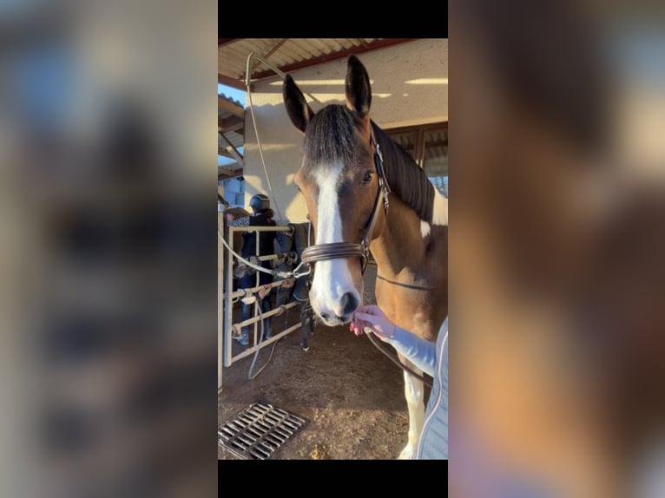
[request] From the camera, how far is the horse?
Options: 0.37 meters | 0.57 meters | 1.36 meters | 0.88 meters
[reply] 1.36 meters
